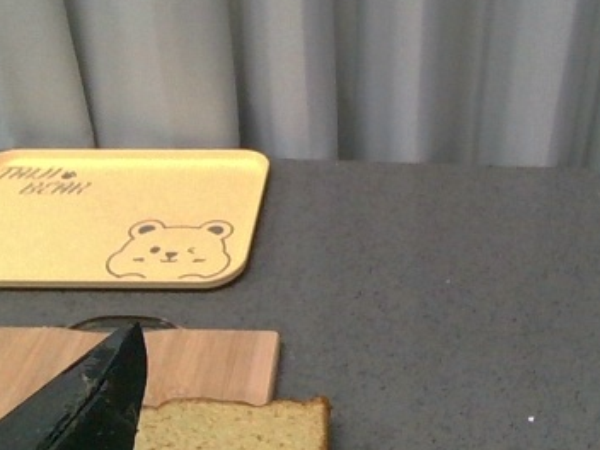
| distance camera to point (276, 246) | 0.62 m |
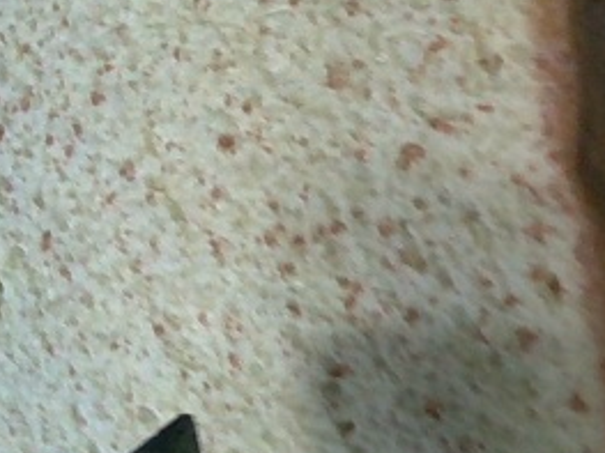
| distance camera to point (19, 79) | 0.15 m |
